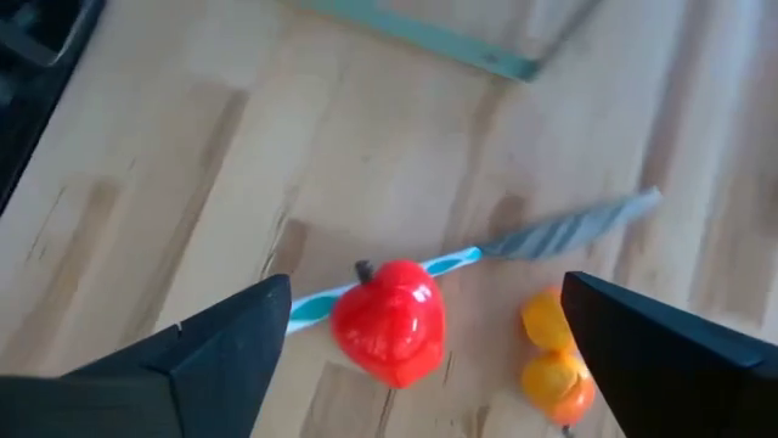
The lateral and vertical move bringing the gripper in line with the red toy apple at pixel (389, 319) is 14 millimetres left and 49 millimetres down.
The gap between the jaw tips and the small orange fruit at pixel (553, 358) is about 111 millimetres.
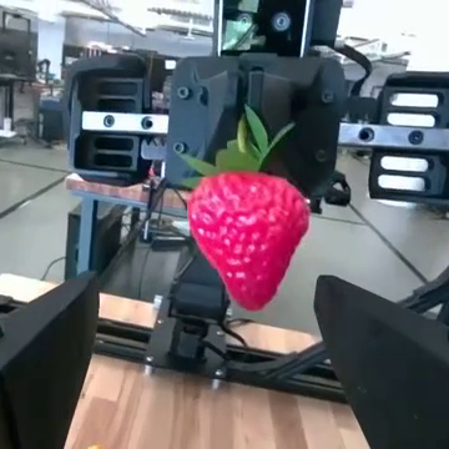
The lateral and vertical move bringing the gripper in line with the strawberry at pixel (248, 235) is 9 millimetres right and 20 millimetres up.
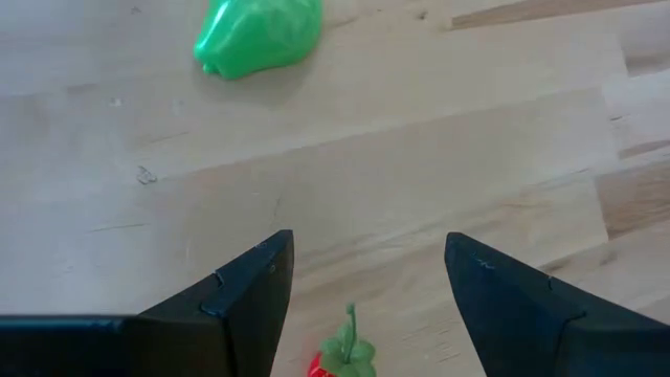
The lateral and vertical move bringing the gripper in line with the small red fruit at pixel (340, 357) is 9 millimetres left and 64 millimetres down.
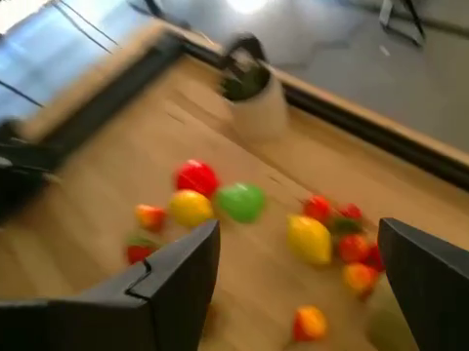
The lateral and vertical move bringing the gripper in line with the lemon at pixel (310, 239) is 24 millimetres right and 115 millimetres down.
